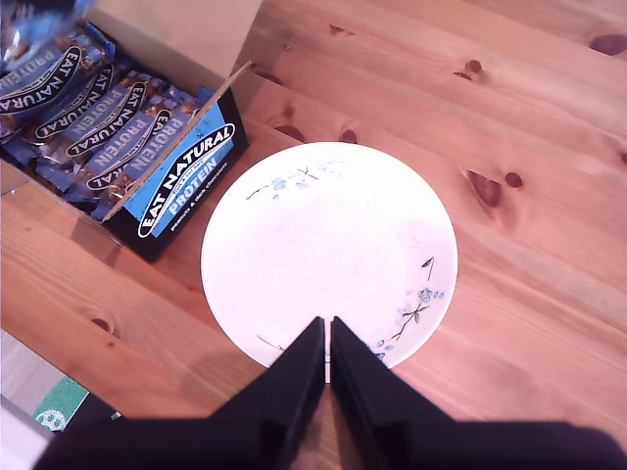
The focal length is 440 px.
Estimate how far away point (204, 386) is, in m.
0.337
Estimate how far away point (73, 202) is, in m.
0.355
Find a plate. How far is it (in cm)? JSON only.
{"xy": [329, 230], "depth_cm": 37.2}
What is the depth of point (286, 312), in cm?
34.7
